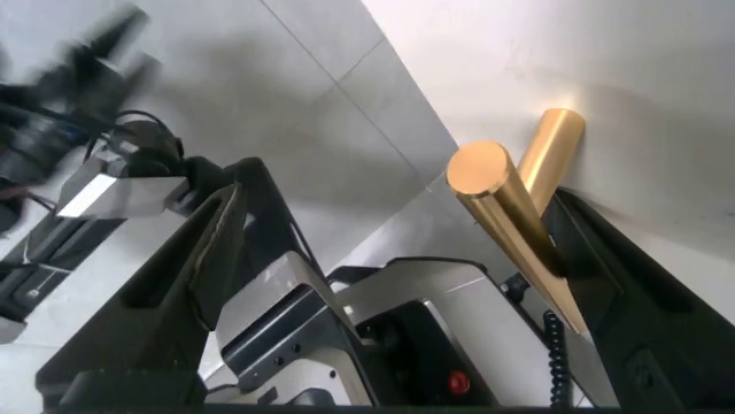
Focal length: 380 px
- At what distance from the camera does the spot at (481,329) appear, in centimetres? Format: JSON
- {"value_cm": 52.0}
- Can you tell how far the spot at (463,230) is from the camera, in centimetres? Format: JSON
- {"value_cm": 82.4}
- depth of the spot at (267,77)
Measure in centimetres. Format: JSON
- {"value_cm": 57.3}
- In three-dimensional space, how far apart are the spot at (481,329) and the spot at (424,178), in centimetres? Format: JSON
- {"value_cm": 41.6}
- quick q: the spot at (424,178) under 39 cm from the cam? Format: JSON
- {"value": false}
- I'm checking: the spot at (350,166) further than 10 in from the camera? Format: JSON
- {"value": true}
